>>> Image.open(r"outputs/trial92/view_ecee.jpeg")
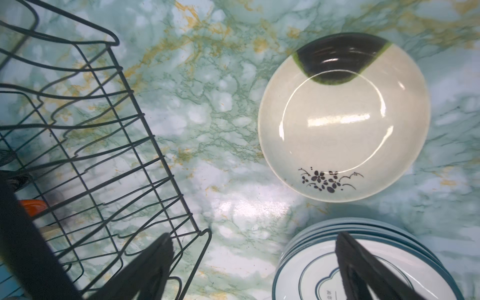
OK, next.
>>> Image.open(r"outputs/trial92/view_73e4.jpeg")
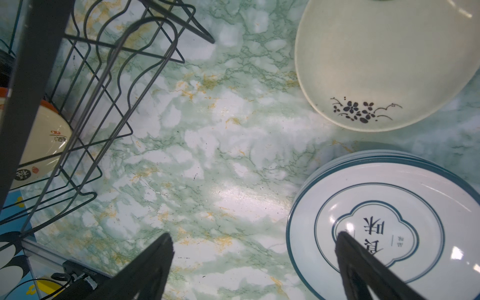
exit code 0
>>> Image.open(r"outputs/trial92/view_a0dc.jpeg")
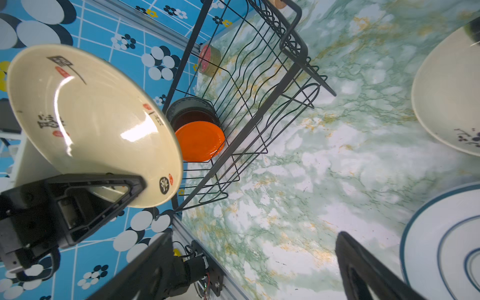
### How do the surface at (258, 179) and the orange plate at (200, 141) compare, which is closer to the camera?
The surface at (258, 179), it seems.

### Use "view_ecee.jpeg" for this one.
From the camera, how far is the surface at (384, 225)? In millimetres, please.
166 millimeters.

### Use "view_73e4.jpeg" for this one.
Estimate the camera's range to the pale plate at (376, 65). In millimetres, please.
Approximately 167 millimeters.

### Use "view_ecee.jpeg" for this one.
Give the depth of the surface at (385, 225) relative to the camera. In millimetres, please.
Around 167 millimeters.

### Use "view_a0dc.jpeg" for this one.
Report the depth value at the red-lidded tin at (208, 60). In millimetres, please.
About 581 millimeters from the camera.

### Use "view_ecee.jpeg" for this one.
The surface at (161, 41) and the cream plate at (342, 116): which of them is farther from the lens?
The surface at (161, 41) is further.

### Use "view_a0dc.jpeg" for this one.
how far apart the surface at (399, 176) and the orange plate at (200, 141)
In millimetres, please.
Somewhere around 458 millimeters.

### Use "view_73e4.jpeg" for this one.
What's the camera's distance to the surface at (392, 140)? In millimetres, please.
Estimated at 179 millimeters.

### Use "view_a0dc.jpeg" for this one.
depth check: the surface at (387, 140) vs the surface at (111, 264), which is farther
Looks like the surface at (111, 264).

